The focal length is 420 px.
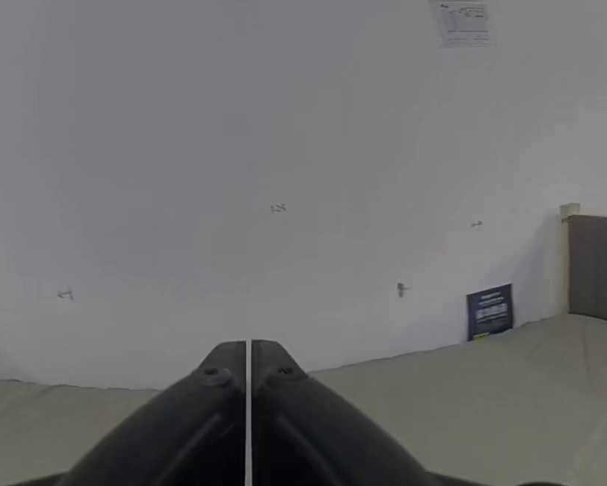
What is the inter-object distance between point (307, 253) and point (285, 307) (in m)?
0.165

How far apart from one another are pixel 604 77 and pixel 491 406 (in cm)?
130.4

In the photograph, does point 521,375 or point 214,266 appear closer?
point 521,375

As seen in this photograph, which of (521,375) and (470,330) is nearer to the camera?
(521,375)

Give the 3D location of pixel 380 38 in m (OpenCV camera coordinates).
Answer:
(0.245, -0.597, 1.142)

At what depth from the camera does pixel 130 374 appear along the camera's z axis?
1150 mm

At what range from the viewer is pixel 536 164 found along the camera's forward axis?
1.274 metres

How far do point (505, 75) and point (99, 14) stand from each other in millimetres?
1302

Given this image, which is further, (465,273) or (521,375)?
(465,273)

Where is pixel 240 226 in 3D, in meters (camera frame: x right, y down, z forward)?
(-0.172, -0.043, 1.146)

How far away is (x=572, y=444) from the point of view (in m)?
0.630

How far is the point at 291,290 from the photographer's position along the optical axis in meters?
1.189

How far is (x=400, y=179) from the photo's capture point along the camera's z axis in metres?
1.201

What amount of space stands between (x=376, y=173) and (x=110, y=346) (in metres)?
0.921

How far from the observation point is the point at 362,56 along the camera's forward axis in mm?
1140

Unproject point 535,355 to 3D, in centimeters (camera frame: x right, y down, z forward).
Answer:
(61.7, 31.7, 101.4)

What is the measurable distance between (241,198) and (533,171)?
0.956 metres

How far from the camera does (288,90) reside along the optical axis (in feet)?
3.674

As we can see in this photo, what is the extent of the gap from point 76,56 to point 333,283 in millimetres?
1001

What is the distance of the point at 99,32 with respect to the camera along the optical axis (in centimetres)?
101.1

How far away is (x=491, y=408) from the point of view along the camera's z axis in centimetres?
82.5
